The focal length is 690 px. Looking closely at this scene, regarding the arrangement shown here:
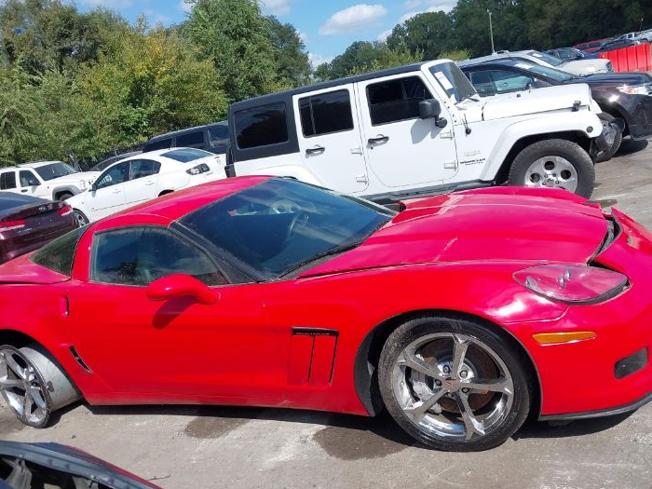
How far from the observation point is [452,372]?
10.9ft

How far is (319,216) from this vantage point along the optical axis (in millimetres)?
4507

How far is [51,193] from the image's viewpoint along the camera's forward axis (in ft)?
60.9

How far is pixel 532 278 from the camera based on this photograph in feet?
10.5

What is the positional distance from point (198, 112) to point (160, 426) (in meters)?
28.4

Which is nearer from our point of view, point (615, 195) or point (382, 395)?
point (382, 395)

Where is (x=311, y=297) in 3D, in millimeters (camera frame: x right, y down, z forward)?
(-75, 277, 3582)

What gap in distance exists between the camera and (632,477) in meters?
2.98

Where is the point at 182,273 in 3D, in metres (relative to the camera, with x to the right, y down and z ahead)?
(-0.86, 0.17, 4.10)

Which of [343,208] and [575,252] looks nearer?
[575,252]

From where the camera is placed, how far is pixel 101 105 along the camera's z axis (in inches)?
1124

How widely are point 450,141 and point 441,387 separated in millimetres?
5618

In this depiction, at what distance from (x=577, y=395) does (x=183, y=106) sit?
29.3 meters

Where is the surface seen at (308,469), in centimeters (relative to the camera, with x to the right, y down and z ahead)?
(-9, 118, 356)

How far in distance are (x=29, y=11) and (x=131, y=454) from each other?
54167 millimetres

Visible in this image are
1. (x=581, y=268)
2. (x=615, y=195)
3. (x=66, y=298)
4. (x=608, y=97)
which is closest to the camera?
(x=581, y=268)

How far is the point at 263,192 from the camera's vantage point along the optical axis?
4730 mm

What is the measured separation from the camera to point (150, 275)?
13.8 feet

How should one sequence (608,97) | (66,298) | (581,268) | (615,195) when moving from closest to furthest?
(581,268) → (66,298) → (615,195) → (608,97)

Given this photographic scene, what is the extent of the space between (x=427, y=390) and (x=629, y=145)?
1025cm

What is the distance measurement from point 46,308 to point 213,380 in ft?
4.58

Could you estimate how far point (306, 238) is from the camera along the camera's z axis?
418cm
